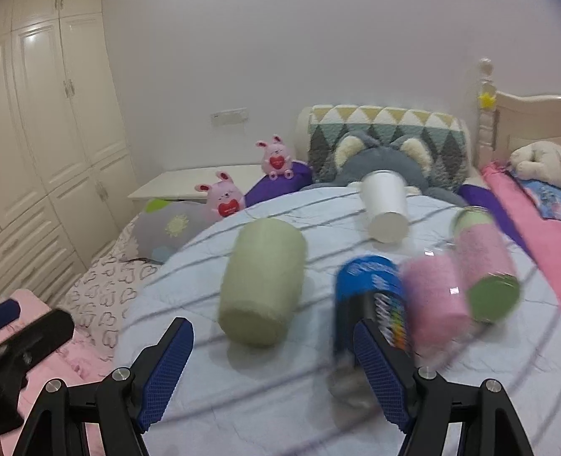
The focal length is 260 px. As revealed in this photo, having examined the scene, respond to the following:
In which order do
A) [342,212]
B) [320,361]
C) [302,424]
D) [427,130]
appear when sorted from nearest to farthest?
1. [302,424]
2. [320,361]
3. [342,212]
4. [427,130]

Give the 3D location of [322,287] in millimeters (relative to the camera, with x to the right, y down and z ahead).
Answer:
(46, 64, 271)

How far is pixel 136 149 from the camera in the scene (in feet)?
5.648

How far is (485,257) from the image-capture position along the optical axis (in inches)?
7.44

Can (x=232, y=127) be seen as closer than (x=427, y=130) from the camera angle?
No

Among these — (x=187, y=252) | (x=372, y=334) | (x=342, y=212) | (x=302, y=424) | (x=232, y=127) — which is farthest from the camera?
(x=232, y=127)

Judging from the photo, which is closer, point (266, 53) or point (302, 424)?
point (302, 424)

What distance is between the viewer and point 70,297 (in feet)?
3.115

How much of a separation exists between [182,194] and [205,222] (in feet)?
1.090

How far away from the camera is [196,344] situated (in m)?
0.222

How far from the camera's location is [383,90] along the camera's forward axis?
97.5 centimetres

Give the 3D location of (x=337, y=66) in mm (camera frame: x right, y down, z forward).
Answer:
(258, -738, 987)

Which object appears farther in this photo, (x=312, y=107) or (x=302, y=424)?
(x=312, y=107)

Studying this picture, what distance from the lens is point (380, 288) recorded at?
0.182m

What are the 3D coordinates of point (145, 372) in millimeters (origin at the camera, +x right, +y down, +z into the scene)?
(-45, 47, 68)

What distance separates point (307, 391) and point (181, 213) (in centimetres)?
106.3

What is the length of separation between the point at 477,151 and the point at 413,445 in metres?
1.291

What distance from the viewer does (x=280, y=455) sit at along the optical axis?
129 millimetres

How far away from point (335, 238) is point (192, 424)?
0.913 feet

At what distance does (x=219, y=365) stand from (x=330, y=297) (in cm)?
13.1

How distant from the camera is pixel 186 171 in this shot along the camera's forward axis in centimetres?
159.3

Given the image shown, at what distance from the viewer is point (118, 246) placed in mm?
1256

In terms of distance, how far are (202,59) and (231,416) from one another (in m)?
1.539
